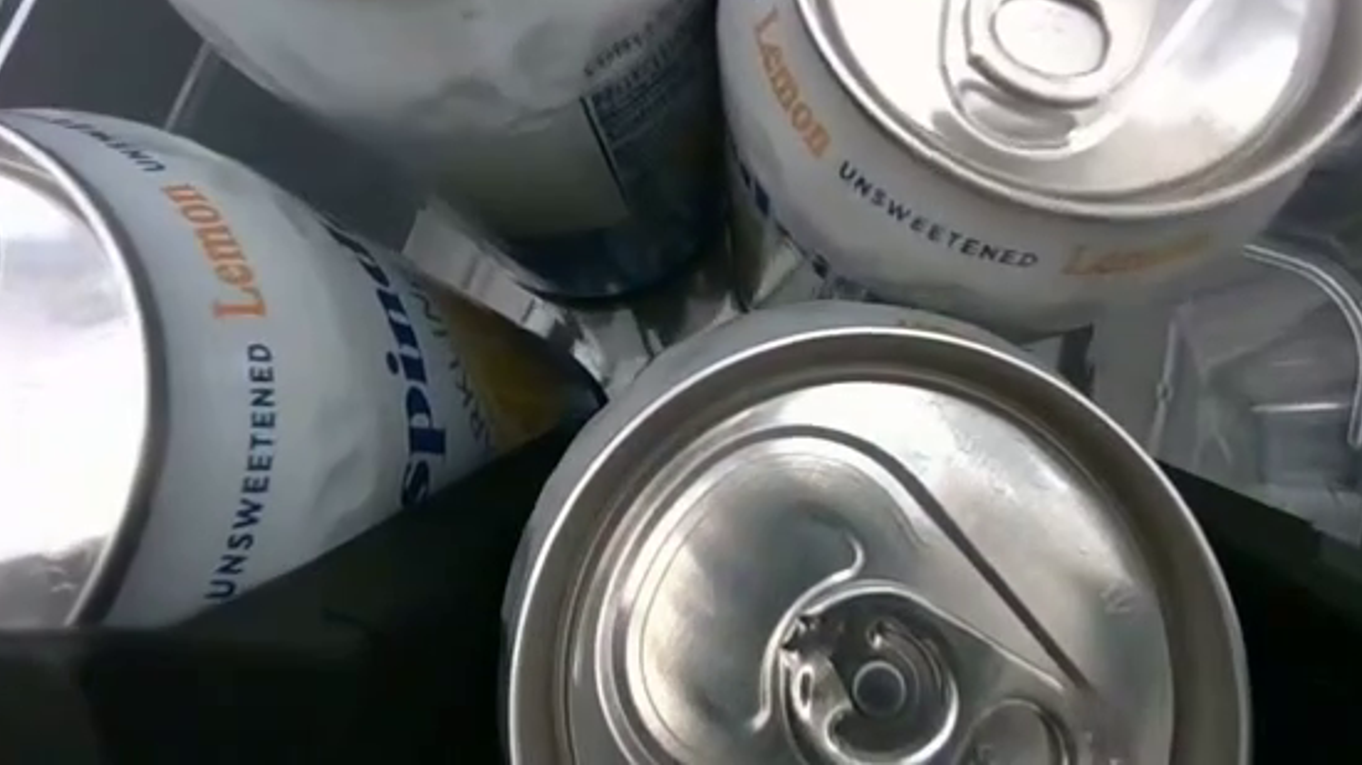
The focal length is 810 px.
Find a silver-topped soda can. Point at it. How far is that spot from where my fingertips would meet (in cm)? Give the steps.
Where the fingertips would meet: at (834, 467), depth ~ 11.0 cm
Silver-topped soda can: at (865, 563), depth ~ 6.1 cm
Forward = object depth - fingertip depth = 6.1 - 11.0 = -4.9 cm
Right of the fingertips ~ -0.2 cm
Down from the fingertips ~ -0.1 cm
Total distance = sqrt(forward**2 + right**2 + down**2) = sqrt((-4.9)**2 + (-0.2)**2 + (-0.1)**2) = 4.9 cm
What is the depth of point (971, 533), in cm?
6.2
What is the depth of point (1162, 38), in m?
0.072
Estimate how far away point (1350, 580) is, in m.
0.064
